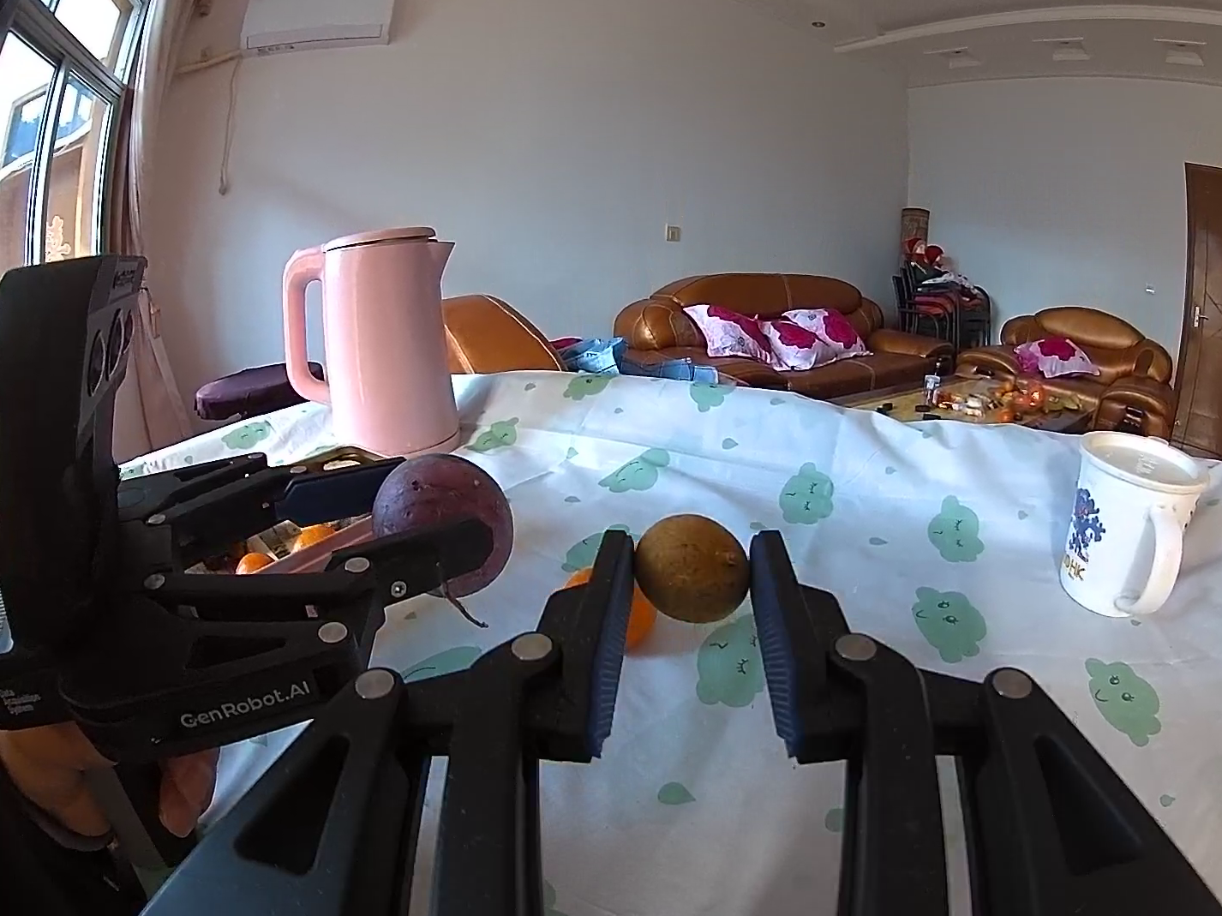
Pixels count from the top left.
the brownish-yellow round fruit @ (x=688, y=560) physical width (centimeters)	2.7
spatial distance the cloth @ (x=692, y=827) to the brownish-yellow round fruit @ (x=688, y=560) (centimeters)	11.9
